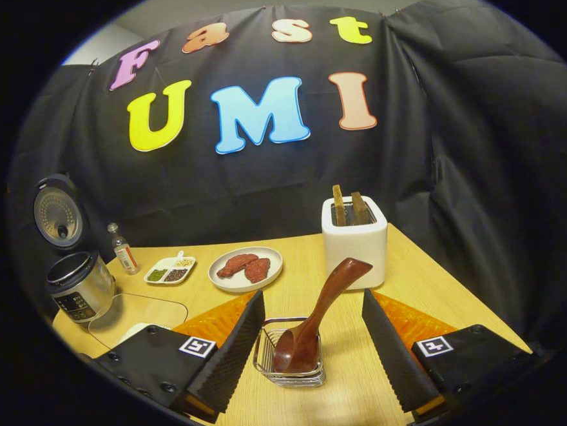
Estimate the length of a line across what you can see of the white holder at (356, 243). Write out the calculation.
Physical size ≈ 11.6 cm
Opposite edges: (324, 245), (386, 240)
Apparent size = √((386 - 324)² + (245 - 240)²) = 62 px
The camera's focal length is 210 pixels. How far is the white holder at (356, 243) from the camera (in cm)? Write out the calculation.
Distance = focal length × physical size / apparent size = 210 × 11.6 / 62 = 39.3 cm
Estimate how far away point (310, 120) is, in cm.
70.4
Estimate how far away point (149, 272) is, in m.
0.463
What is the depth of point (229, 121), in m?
0.638
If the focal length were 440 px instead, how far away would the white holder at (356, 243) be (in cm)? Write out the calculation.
Distance = focal length × physical size / apparent size = 440 × 11.6 / 62 = 82.3 cm
